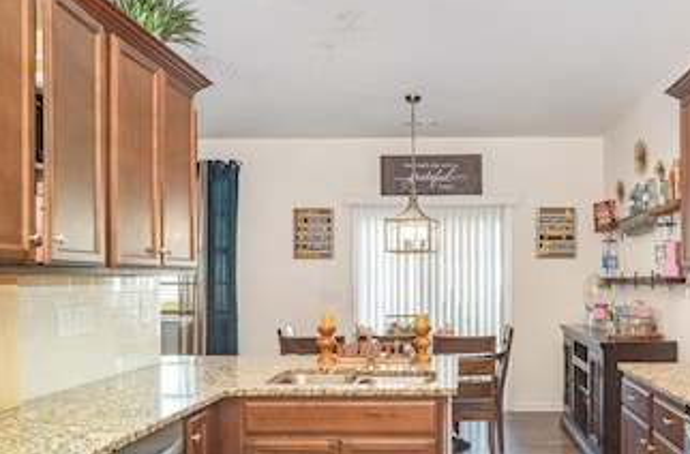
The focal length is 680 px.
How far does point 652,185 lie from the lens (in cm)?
425

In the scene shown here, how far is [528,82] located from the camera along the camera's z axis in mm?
4599

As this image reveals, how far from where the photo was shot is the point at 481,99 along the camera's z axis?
5.06 m

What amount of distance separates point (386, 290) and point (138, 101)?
4.04m

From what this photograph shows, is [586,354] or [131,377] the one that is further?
[586,354]

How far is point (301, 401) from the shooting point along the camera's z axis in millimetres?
2619

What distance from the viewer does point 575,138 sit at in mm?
6173

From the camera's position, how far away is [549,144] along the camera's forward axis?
20.4 feet

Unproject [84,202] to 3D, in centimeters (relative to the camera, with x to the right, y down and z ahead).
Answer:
(-77, -6, 225)

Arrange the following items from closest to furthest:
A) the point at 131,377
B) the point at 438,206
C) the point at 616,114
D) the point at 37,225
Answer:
1. the point at 37,225
2. the point at 131,377
3. the point at 616,114
4. the point at 438,206

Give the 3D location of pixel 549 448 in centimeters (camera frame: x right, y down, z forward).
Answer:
(149, 162, 465)

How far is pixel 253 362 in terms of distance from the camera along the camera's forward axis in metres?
3.42

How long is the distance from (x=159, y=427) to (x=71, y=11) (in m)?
1.26

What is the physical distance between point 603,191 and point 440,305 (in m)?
1.85

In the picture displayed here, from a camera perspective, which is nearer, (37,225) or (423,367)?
(37,225)

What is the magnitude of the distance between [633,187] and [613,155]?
0.80 m

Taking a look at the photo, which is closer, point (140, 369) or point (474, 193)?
point (140, 369)

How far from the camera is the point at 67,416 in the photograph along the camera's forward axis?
7.22 feet

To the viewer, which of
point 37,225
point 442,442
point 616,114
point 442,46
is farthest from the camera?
point 616,114

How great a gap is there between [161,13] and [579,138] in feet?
14.3

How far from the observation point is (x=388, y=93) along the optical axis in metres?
5.01

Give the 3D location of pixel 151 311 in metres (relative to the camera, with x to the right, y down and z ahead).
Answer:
(-0.93, 0.43, 3.51)

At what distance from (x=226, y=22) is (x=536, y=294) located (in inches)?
147
